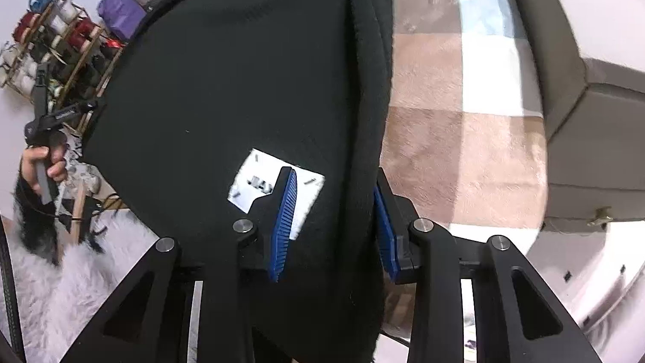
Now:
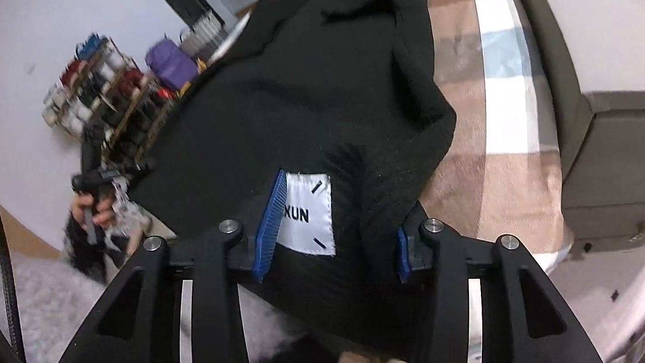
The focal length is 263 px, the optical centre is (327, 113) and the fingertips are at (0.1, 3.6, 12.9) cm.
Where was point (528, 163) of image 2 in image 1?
[510, 128]
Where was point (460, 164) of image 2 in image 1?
[433, 121]
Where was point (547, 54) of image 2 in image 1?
[530, 20]
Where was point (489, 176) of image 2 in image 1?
[467, 136]
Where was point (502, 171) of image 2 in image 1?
[482, 132]
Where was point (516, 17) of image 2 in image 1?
out of view
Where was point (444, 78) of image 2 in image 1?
[416, 27]
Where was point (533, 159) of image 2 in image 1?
[515, 124]
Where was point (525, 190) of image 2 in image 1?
[507, 156]
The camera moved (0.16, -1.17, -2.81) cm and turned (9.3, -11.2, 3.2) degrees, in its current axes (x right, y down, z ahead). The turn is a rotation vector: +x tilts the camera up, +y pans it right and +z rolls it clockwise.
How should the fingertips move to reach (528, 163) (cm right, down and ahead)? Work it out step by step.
Match in image 1: (510, 128)
Lens distortion: too large to triangulate
Estimated depth ≈ 12.7 cm
Right of the camera ≈ 12.6 cm
Down from the camera ≈ 3.2 cm
From the fingertips = (right, down, depth) - fingertips = (12.6, 3.2, 12.7) - (0.1, 3.6, 12.9) = (12.5, -0.4, -0.2) cm
Between the fingers? no
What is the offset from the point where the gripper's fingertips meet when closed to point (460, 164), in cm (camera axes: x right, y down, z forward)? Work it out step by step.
Match in image 1: (433, 121)
Lens distortion: too large to triangulate
Estimated depth ≈ 15.6 cm
Right of the camera ≈ 8.8 cm
Down from the camera ≈ 3.4 cm
From the fingertips = (right, down, depth) - fingertips = (8.8, 3.4, 15.6) - (0.1, 3.6, 12.9) = (8.7, -0.2, 2.7) cm
Between the fingers? no
